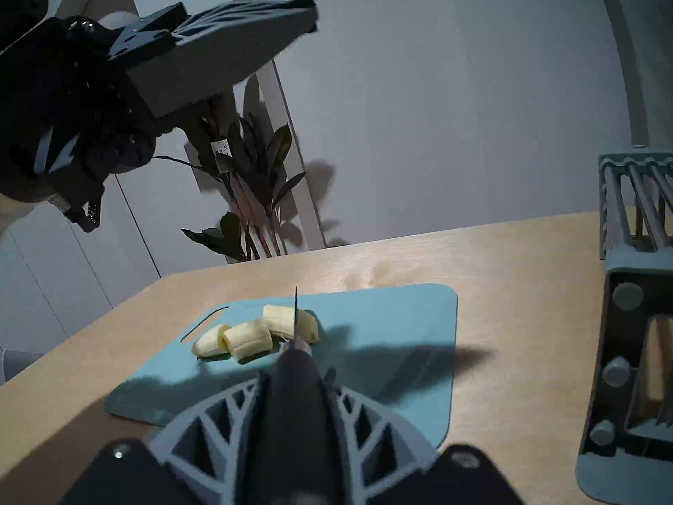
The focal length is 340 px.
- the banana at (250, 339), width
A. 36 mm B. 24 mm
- A
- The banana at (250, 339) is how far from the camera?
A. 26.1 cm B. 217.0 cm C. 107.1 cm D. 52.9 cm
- A
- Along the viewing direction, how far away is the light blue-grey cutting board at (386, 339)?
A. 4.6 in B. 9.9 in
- B
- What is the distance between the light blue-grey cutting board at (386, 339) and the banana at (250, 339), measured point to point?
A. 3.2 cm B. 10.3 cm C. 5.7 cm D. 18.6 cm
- B
